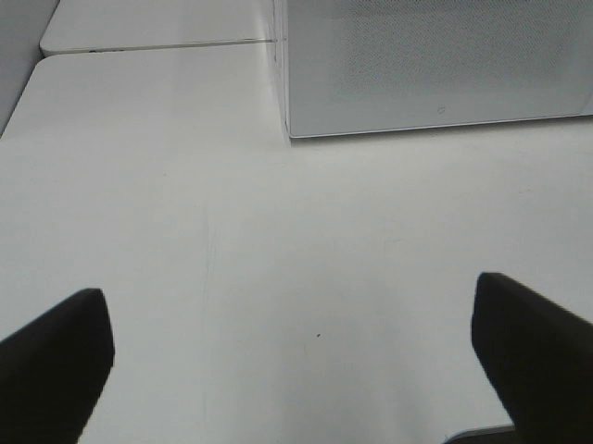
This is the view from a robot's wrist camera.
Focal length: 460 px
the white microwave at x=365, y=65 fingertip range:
39 cm.
